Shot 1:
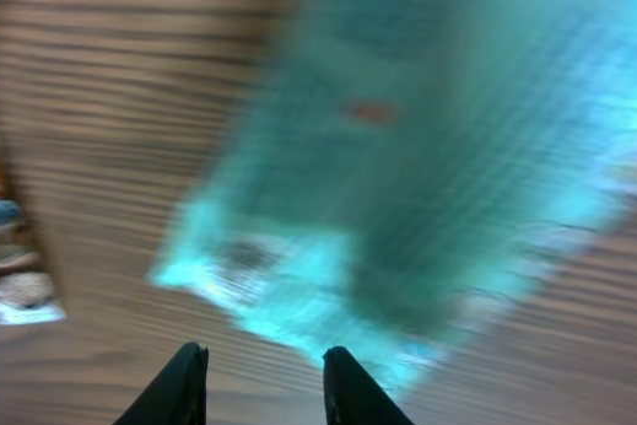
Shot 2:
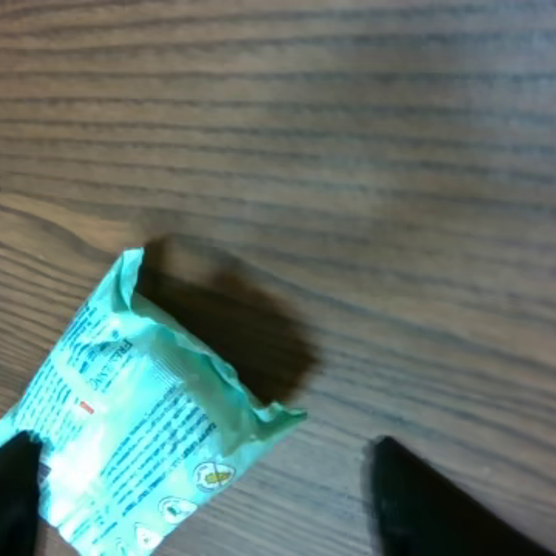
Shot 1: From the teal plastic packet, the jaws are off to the left as seen in the photo.
